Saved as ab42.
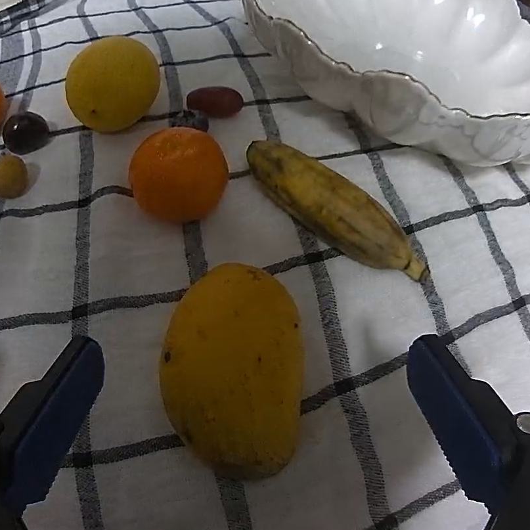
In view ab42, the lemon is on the left.
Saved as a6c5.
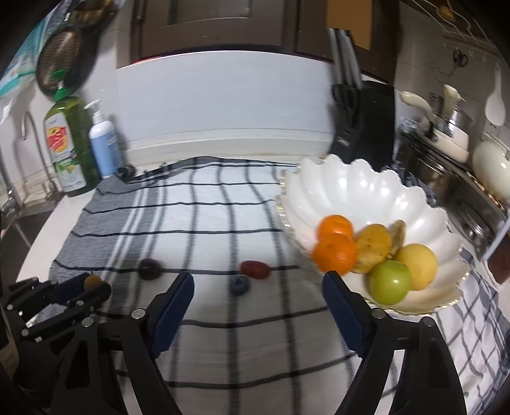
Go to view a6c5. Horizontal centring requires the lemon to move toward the left.
